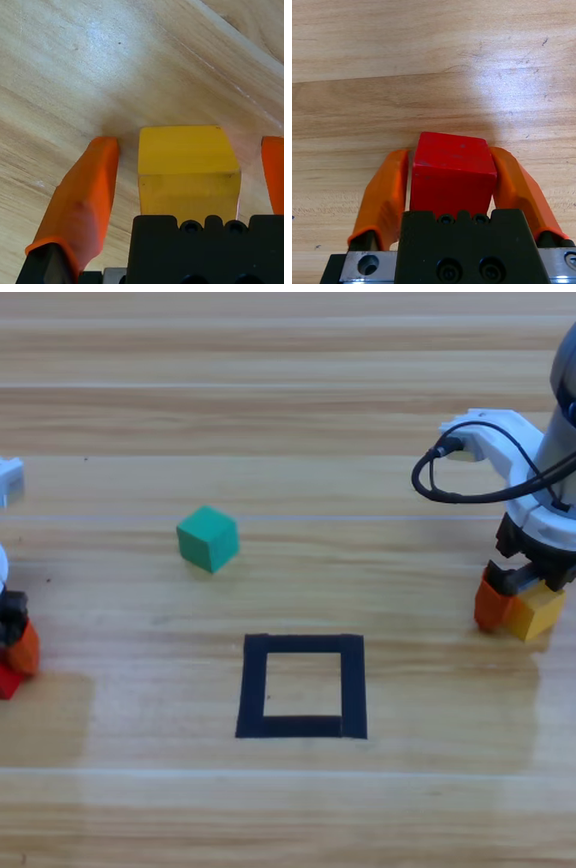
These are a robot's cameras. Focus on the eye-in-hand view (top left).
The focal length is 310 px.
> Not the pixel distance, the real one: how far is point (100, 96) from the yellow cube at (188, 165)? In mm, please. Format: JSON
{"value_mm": 53}
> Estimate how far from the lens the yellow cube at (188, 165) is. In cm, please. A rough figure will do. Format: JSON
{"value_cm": 12}
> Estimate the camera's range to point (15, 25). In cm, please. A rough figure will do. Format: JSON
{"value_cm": 13}
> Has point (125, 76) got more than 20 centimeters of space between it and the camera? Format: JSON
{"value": false}
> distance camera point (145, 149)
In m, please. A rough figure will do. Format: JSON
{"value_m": 0.13}
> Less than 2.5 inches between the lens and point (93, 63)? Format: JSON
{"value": false}
